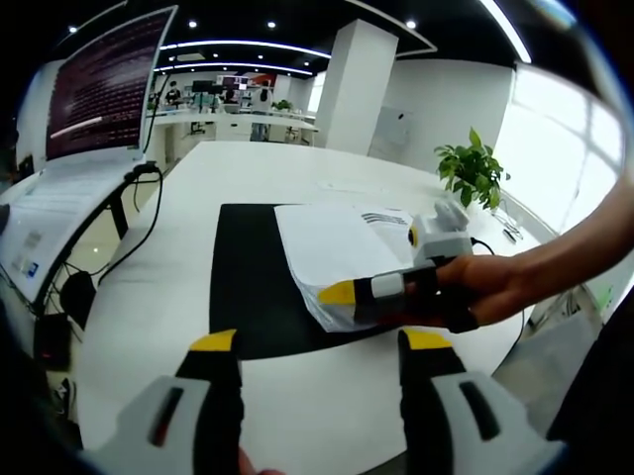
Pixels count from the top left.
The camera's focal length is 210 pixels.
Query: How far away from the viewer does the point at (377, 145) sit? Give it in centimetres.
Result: 346.1 centimetres
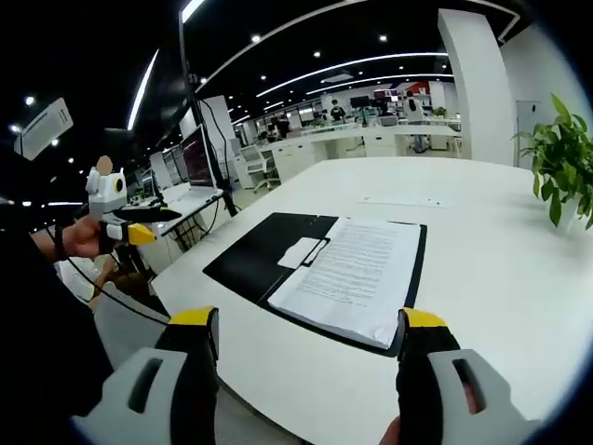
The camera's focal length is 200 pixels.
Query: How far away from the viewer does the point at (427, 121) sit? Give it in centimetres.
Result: 329.5 centimetres
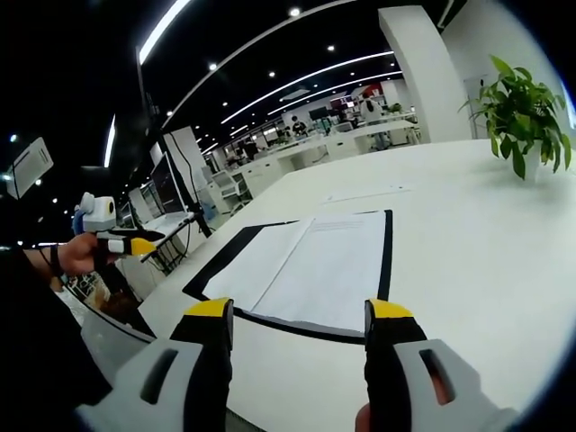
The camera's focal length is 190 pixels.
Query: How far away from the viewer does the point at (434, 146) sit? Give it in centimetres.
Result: 74.5 centimetres
